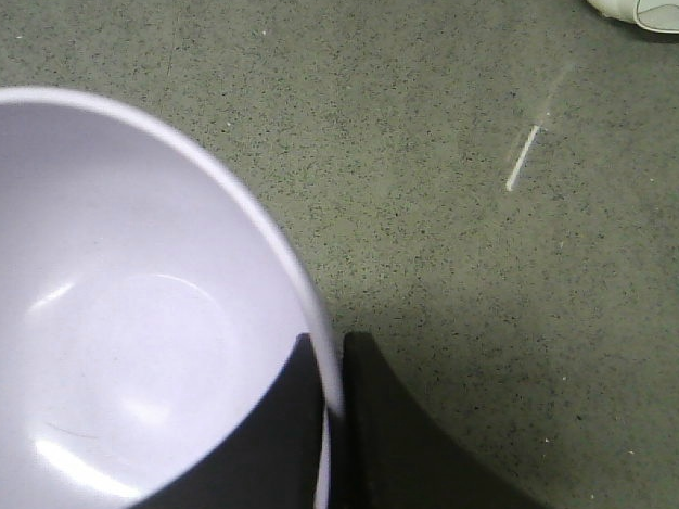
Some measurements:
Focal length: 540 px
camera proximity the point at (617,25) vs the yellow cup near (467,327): yellow cup not found
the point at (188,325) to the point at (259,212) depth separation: 5 centimetres
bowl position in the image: (131,320)
